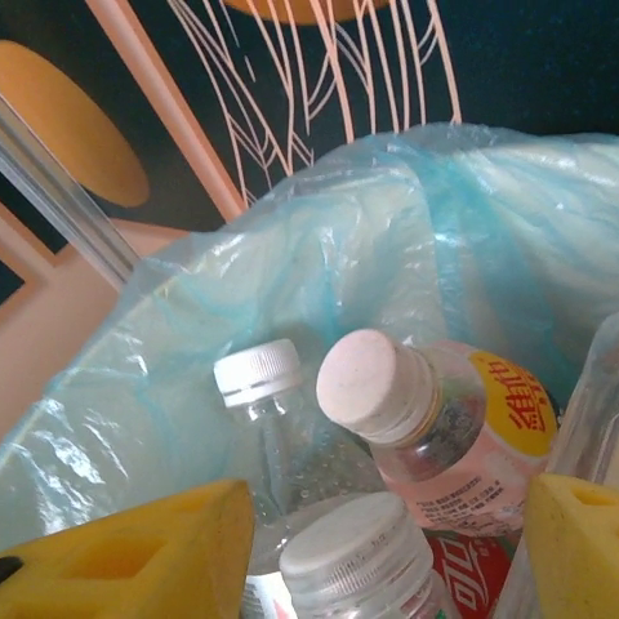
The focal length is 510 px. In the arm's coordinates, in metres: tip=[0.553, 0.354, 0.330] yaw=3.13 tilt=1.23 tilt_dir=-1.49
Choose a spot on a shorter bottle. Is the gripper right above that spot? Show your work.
Shorter bottle: at (359, 564)
Spot straight below the gripper: (440, 592)
Gap right in the picture ≈ -0.019 m
Gap up in the picture ≈ 0.004 m
Picture right, in the arm's axes = (cos(yaw), sin(yaw)) = (cos(3.13), sin(3.13)) = (-1.000, 0.012)
Picture up, in the arm's axes = (-sin(yaw), cos(yaw)) = (-0.012, -1.000)
Move = gap right × picture right + gap up × picture up = -0.019 × (-1.000, 0.012) + 0.004 × (-0.012, -1.000) = (0.019, -0.004) m
Target = tip + move = (0.553, 0.354) + (0.019, -0.004) = (0.572, 0.350) m
Distance to move = √(0.019² + (-0.004)²) = 0.019 m
Lined up (within 0.02 m)? 0.019 < 0.02, so yes
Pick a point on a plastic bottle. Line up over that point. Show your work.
Plastic bottle: at (457, 422)
Spot straight below the gripper: (440, 592)
Gap right in the picture ≈ 0.010 m
Gap up in the picture ≈ 0.044 m
Picture right, in the arm's axes = (cos(yaw), sin(yaw)) = (cos(3.13), sin(3.13)) = (-1.000, 0.012)
Picture up, in the arm's axes = (-sin(yaw), cos(yaw)) = (-0.012, -1.000)
Move = gap right × picture right + gap up × picture up = 0.010 × (-1.000, 0.012) + 0.044 × (-0.012, -1.000) = (-0.011, -0.044) m
Target = tip + move = (0.553, 0.354) + (-0.011, -0.044) = (0.542, 0.310) m
Distance to move = √((-0.011)² + (-0.044)²) = 0.045 m
Already lined up (within 0.02 m)? 0.045 ≥ 0.02, so no
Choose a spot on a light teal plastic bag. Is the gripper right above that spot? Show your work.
Light teal plastic bag: at (494, 239)
Spot straight below the gripper: (440, 592)
Gap right in the picture ≈ 0.034 m
Gap up in the picture ≈ 0.107 m
Picture right, in the arm's axes = (cos(yaw), sin(yaw)) = (cos(3.13), sin(3.13)) = (-1.000, 0.012)
Picture up, in the arm's axes = (-sin(yaw), cos(yaw)) = (-0.012, -1.000)
Move = gap right × picture right + gap up × picture up = 0.034 × (-1.000, 0.012) + 0.107 × (-0.012, -1.000) = (-0.035, -0.107) m
Target = tip + move = (0.553, 0.354) + (-0.035, -0.107) = (0.518, 0.247) m
Distance to move = √((-0.035)² + (-0.107)²) = 0.113 m
Lined up (within 0.02 m)? 0.113 ≥ 0.02, so no
